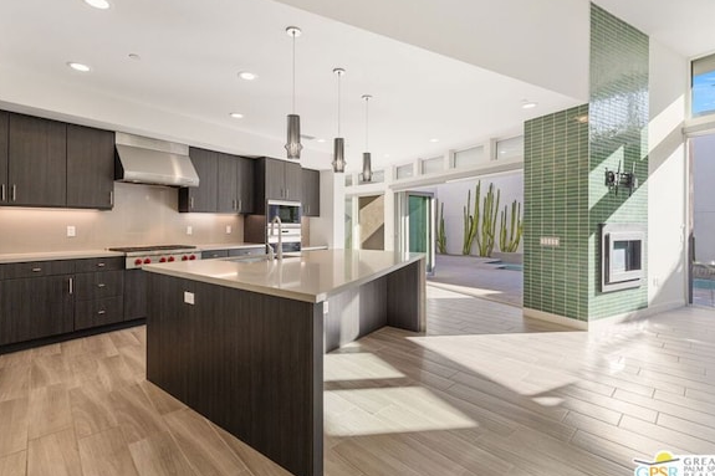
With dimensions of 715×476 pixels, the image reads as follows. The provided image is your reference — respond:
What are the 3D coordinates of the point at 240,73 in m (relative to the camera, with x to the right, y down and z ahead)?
(-1.12, -1.57, 3.27)

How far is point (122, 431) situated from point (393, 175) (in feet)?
22.0

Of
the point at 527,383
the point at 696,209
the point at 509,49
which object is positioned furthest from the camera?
the point at 696,209

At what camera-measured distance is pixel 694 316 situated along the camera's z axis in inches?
182

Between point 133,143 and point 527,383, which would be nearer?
point 527,383

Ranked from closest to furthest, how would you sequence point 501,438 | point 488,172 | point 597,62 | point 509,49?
1. point 501,438
2. point 509,49
3. point 597,62
4. point 488,172

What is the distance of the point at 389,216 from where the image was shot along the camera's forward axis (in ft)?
25.8

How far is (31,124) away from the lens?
11.3 ft

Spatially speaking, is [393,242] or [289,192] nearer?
[289,192]

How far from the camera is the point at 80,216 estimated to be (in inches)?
161

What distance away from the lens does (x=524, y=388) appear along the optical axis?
2557mm

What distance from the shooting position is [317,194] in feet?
23.0

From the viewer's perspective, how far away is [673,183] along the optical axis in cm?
496

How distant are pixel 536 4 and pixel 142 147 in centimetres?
468

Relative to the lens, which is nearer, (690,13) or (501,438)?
(501,438)

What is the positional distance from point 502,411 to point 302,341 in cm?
145

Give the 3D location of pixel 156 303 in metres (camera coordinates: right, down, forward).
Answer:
(-1.46, 0.47, 2.49)

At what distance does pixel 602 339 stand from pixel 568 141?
2214 mm

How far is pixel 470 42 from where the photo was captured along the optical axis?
2.87m

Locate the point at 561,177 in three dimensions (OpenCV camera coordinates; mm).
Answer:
(2410, -727, 4176)

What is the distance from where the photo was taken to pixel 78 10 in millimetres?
2280

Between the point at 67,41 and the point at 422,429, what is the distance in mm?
3816

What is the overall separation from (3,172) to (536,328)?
573 centimetres
